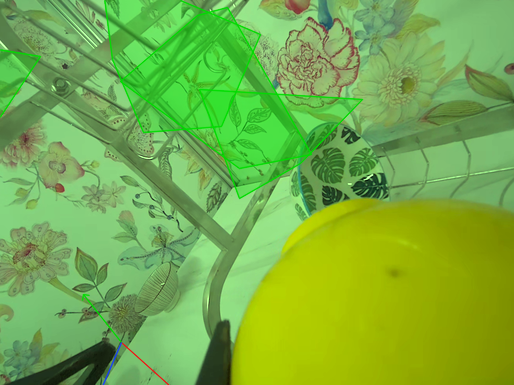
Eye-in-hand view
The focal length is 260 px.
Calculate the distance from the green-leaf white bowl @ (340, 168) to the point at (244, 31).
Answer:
30 centimetres
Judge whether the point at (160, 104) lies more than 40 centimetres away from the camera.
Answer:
yep
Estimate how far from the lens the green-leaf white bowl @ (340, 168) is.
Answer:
31 centimetres
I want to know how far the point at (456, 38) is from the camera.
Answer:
32 centimetres
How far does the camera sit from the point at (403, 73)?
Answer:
38 centimetres
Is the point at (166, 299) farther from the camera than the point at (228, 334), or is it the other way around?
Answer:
the point at (166, 299)
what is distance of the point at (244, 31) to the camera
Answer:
45 centimetres
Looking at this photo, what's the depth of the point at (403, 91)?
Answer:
39 centimetres
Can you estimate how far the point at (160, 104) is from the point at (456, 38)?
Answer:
65 centimetres
